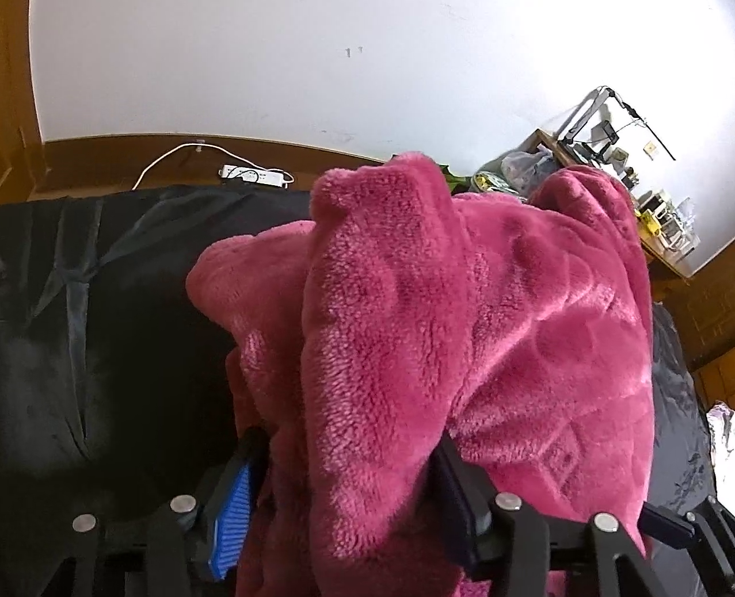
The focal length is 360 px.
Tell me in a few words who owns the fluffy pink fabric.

Can't tell from the photo.

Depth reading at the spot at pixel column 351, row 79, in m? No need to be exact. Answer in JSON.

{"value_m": 1.07}

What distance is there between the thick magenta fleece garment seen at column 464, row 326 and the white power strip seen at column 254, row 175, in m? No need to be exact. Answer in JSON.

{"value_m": 1.29}

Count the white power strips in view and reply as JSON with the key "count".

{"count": 1}

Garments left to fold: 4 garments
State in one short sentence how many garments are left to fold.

There are 4 garments left to fold.

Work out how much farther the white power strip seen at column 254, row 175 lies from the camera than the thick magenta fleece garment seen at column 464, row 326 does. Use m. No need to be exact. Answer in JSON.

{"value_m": 1.12}

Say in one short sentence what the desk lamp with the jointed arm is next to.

The jointed lamp is next to the white wall.

